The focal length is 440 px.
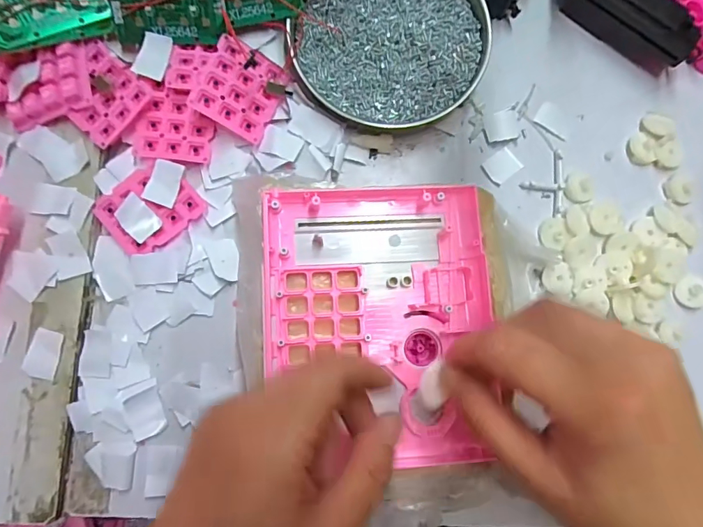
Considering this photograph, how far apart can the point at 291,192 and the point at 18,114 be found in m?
0.189

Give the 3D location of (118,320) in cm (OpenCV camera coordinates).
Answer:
(-15.3, 3.7, 29.1)

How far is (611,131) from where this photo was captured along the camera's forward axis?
1.076ft

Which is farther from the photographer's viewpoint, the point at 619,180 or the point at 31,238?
the point at 619,180

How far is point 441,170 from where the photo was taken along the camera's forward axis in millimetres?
317

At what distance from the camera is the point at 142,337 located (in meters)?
0.290

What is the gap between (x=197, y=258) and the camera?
29.2cm

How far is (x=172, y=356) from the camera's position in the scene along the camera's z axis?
29.1 cm

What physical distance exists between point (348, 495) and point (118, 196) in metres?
0.237

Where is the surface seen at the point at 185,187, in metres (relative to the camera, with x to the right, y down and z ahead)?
(-0.110, -0.051, 0.296)

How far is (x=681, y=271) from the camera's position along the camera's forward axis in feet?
1.003

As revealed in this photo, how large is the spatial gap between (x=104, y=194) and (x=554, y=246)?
30.6 centimetres

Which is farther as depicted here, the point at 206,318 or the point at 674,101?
the point at 674,101

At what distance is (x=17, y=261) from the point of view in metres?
0.282

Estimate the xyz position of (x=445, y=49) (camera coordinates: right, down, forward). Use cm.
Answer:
(6.5, -15.0, 30.9)

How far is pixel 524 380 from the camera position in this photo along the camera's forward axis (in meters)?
0.164

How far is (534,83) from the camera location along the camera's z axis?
12.89 inches

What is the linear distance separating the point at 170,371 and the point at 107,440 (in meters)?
0.055

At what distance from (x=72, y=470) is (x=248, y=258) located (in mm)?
175

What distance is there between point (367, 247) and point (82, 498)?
23.7cm
